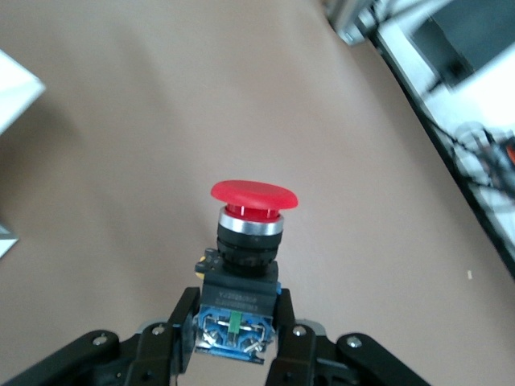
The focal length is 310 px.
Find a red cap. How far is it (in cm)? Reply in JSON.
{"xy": [253, 201], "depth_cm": 13.0}
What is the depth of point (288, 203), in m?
0.136
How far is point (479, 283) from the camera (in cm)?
46.4
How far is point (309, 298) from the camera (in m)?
0.442
